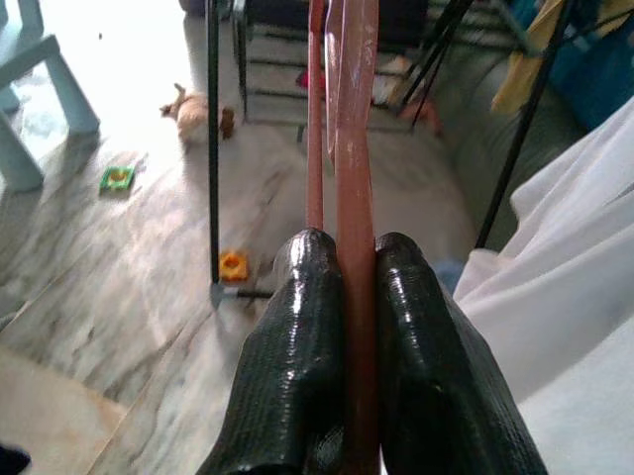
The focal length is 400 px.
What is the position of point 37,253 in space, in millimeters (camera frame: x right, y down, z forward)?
(-611, 44, 881)

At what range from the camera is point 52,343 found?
2.536ft

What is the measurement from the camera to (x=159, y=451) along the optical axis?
26.90 inches

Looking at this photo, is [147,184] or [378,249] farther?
[147,184]

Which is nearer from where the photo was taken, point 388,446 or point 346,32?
point 388,446

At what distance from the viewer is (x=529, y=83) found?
0.73 m

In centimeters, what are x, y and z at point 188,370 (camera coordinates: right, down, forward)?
(-24.4, 26.2, 76.9)

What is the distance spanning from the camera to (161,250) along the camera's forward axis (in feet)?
3.02

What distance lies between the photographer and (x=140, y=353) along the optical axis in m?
0.78

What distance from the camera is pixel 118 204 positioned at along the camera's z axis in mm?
987

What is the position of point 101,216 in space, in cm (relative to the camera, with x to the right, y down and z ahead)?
(-51.2, -4.1, 96.1)

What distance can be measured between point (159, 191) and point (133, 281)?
264mm

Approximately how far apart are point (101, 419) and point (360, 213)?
798 mm

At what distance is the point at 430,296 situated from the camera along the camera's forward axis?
0.07 metres

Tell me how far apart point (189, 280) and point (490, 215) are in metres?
0.64

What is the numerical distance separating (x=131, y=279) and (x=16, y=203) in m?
0.36

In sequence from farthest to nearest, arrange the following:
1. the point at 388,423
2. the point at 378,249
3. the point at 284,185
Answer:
the point at 284,185
the point at 378,249
the point at 388,423

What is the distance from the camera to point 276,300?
0.225 ft

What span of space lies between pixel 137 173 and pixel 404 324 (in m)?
1.12

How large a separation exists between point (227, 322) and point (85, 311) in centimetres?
28.5

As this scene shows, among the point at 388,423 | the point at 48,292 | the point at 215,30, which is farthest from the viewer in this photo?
the point at 48,292

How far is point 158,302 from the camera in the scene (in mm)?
845

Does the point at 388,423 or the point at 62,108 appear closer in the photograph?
the point at 388,423
